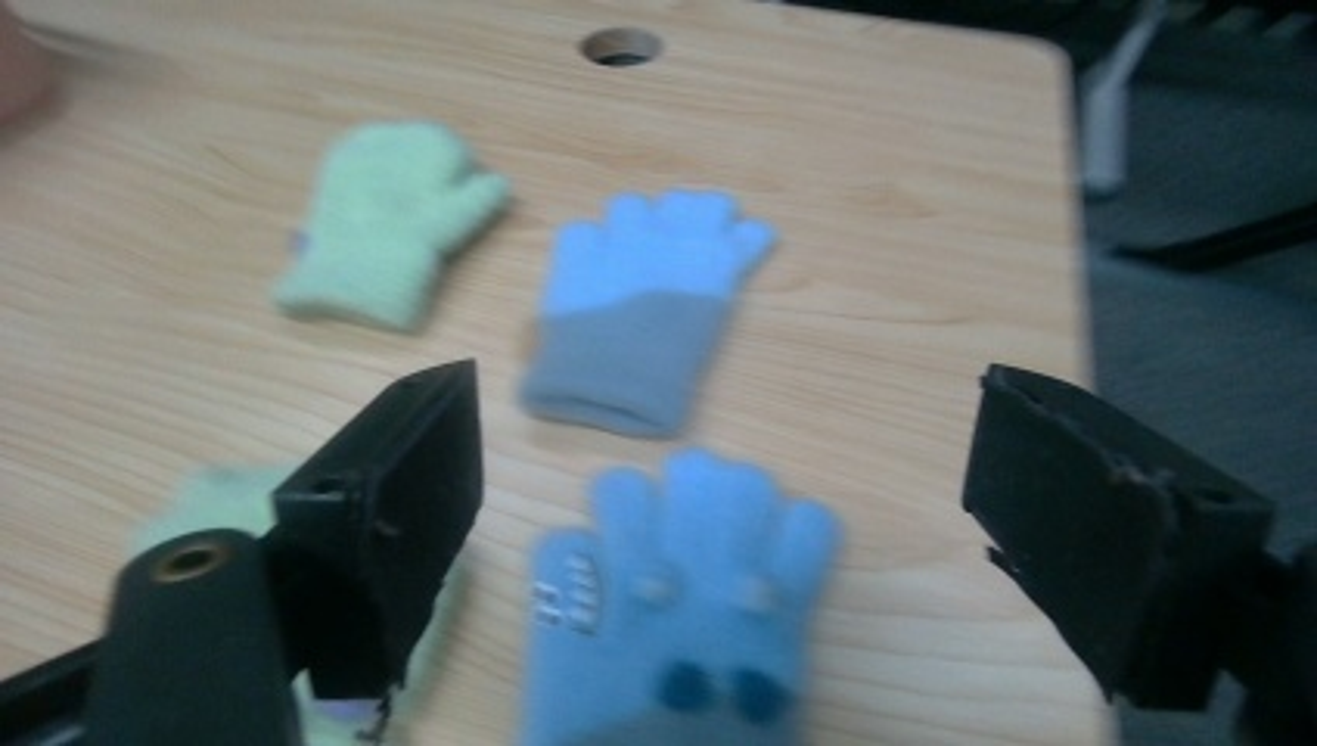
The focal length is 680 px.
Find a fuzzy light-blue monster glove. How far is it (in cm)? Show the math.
Pixel: (650, 268)
Edge pixels: (548, 286), (724, 326)
Span in pixels = sqrt((724 - 548)**2 + (326 - 286)**2) = 180 px
Physical span ~ 7.3 cm
Depth = focal length * physical span / span in pixels = 680 * 7.3 / 180 = 27.6 cm
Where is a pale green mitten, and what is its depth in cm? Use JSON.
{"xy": [405, 203], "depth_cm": 28.2}
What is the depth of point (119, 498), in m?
0.219
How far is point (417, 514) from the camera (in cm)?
7.4
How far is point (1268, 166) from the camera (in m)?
1.259
